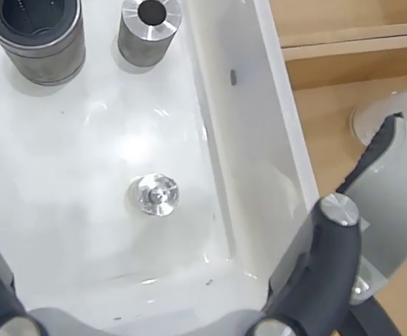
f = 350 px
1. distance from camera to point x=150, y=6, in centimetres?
It's 20.4 cm away.
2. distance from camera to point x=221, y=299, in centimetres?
It's 25.7 cm away.
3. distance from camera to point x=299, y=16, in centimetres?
It's 28.5 cm away.
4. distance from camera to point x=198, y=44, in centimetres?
It's 25.8 cm away.
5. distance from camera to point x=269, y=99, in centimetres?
It's 17.8 cm away.
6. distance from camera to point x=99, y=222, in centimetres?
It's 23.9 cm away.
